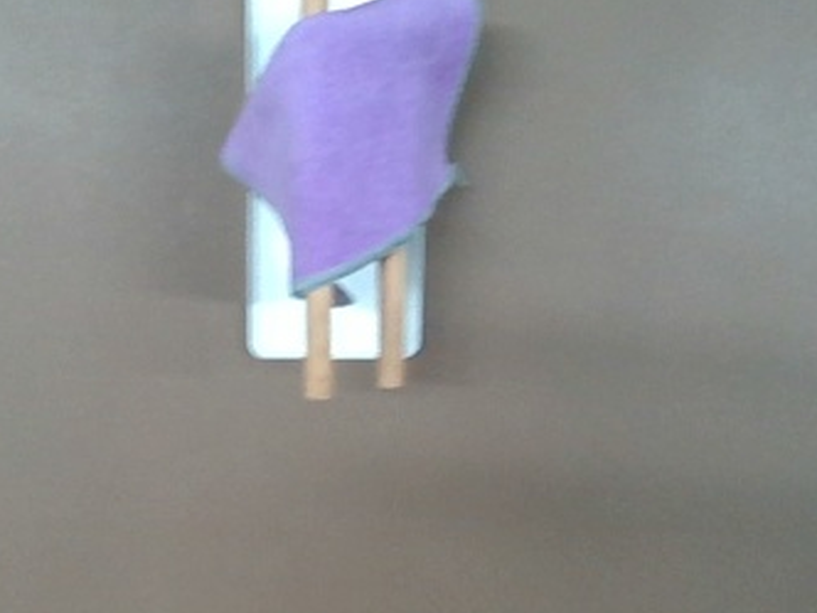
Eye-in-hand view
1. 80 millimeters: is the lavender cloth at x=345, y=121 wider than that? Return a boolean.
true
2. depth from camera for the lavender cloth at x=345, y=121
Depth: 451 millimeters.
